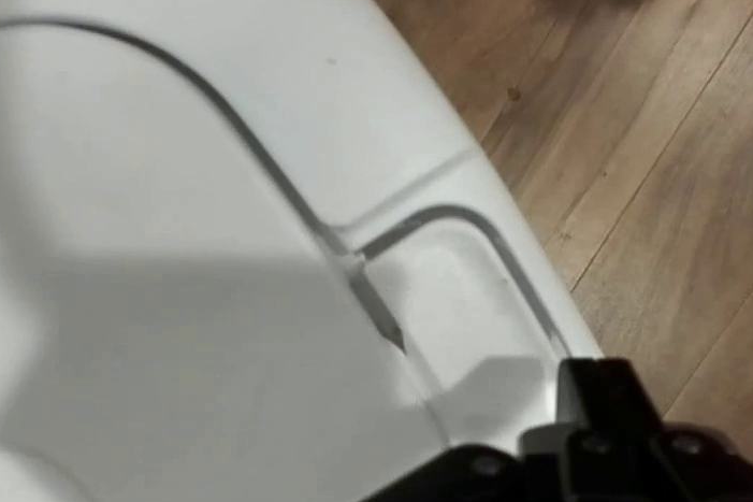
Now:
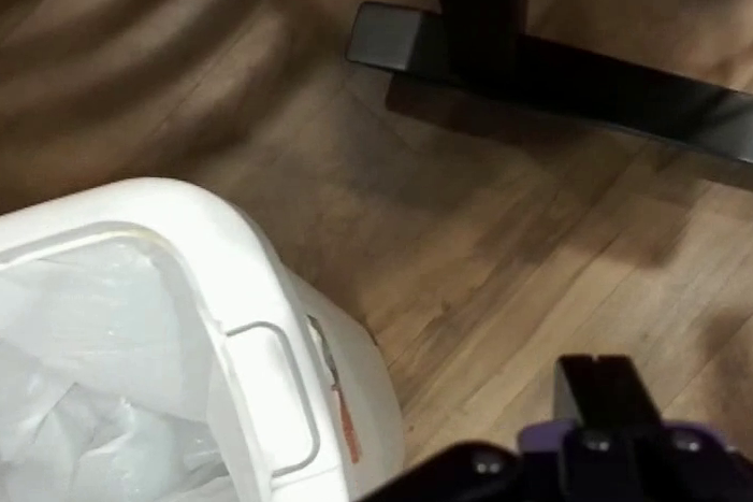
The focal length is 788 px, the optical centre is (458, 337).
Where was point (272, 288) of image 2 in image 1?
[443, 118]
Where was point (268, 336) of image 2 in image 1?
[466, 241]
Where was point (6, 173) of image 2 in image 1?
out of view
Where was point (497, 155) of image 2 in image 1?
out of view
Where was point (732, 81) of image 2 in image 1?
out of view
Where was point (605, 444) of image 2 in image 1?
on the gripper
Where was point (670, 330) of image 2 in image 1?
out of view
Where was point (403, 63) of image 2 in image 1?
out of view
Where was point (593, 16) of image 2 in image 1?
out of view
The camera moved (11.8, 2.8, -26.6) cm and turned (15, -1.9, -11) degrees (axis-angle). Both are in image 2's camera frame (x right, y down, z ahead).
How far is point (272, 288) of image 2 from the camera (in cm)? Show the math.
In image 1: (443, 118)
Lens distortion: small
With the camera's turn undone = (443, 118) rotated by (-15, 1.9, 11) degrees = (490, 332)
Disparity in x = 490 - 272 = 218 px
Pixels from centre = 490 - 458 = 32 px
Depth = (focal length * move right - pixels from centre * move ahead) / disparity = (788 * 11.8 - 32 * (-26.6)) / 218 = (9298.4 - (-851.2)) / 218 = 10149.6 / 218 = 46.6 cm
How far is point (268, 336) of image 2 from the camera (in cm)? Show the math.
In image 1: (466, 241)
Lens distortion: small
With the camera's turn undone = (466, 241) rotated by (-15, 1.9, 11) degrees = (491, 453)
Disparity in x = 491 - 268 = 223 px
Pixels from centre = 491 - 458 = 33 px
Depth = (focal length * move right - pixels from centre * move ahead) / disparity = (788 * 11.8 - 33 * (-26.6)) / 223 = (9298.4 - (-877.8)) / 223 = 10176.2 / 223 = 45.6 cm
